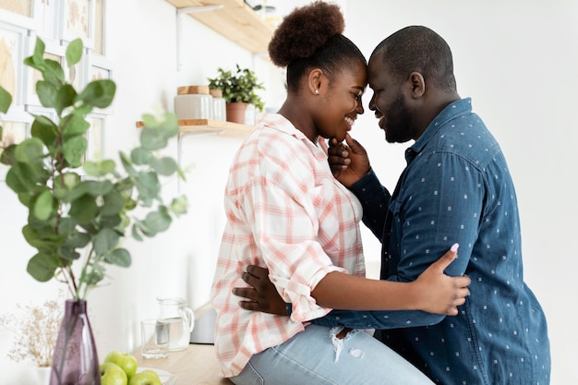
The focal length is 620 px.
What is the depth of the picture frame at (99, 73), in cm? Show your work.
Edge pixels: (99, 54), (101, 114)
True span ≈ 14.3 cm
Span in pixels = sqrt((101 - 99)^2 + (114 - 54)^2) = 60 px
Depth = focal length * true span / span in pixels = 620 * 14.3 / 60 = 147.8 cm
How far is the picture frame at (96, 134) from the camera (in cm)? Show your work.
Edge pixels: (96, 115), (94, 160)
True span ≈ 10.8 cm
Span in pixels = sqrt((96 - 94)^2 + (160 - 115)^2) = 45 px
Depth = focal length * true span / span in pixels = 620 * 10.8 / 45 = 148.8 cm
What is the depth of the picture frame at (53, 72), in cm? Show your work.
Edge pixels: (42, 40), (43, 106)
True span ≈ 13.9 cm
Span in pixels = sqrt((43 - 42)^2 + (106 - 40)^2) = 66 px
Depth = focal length * true span / span in pixels = 620 * 13.9 / 66 = 130.6 cm
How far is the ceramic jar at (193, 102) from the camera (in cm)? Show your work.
Edge pixels: (173, 103), (213, 103)
True span ≈ 12.5 cm
Span in pixels = 213 - 173 = 40 px
Depth = focal length * true span / span in pixels = 620 * 12.5 / 40 = 193.8 cm
